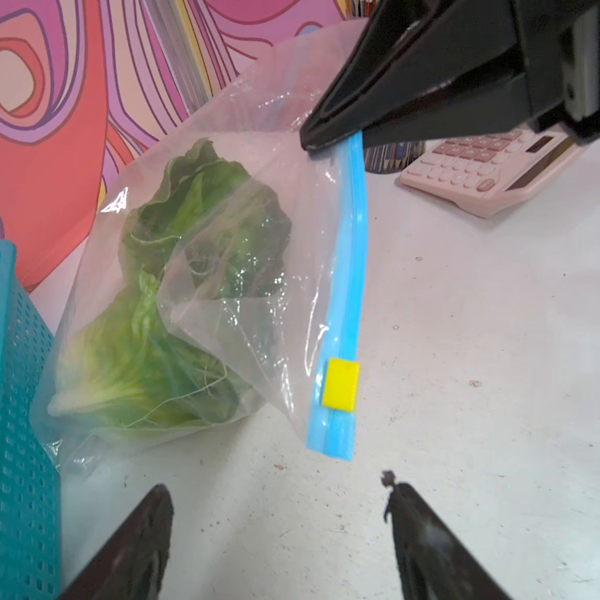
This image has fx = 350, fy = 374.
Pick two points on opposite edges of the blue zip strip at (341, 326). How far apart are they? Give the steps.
Physical span ≈ 11.2 cm
Opposite edges: (329, 456), (360, 134)
Span in pixels = sqrt((360 - 329)^2 + (456 - 134)^2) = 323 px
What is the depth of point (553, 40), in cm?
10.7
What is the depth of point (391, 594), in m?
0.197
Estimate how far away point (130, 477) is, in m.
0.277
